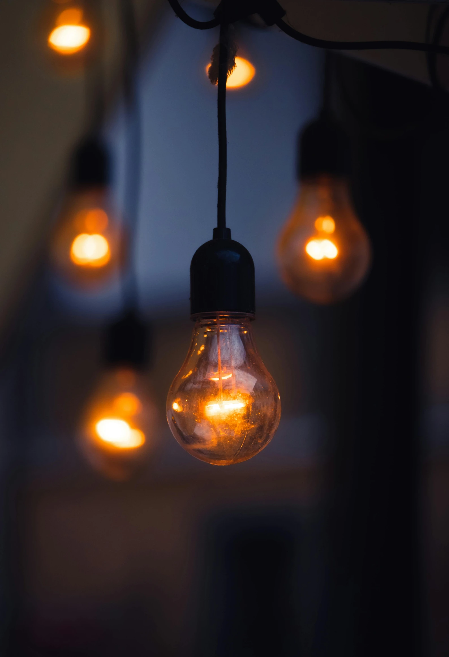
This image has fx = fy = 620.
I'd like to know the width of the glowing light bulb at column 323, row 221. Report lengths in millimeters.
Around 51 mm across.
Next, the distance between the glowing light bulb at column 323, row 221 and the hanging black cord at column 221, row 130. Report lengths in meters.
I'd say 0.137 m.
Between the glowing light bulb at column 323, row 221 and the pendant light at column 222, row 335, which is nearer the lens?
It looks like the pendant light is nearer.
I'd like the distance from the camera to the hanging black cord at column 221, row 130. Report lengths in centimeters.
Roughly 32.0 cm from the viewpoint.
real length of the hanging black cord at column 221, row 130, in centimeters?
11.6 cm or so.
